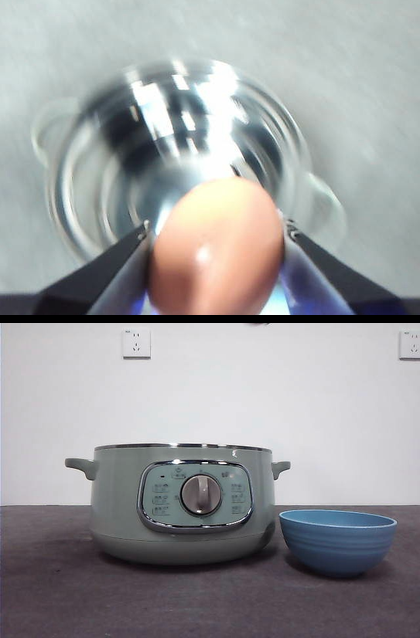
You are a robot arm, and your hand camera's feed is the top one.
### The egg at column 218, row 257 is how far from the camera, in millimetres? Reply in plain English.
From the viewpoint of this photo, the egg at column 218, row 257 is 99 millimetres away.

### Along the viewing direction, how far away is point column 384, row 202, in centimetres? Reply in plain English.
In this image, the depth of point column 384, row 202 is roughly 43.1 centimetres.

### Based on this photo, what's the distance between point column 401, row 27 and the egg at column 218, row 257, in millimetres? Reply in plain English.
A string stretched from point column 401, row 27 to the egg at column 218, row 257 would measure 574 millimetres.

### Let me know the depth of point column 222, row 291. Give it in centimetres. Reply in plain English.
The depth of point column 222, row 291 is 9.5 centimetres.

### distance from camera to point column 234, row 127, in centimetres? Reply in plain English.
From the viewpoint of this photo, point column 234, row 127 is 36.7 centimetres away.

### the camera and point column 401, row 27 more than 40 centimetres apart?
Yes

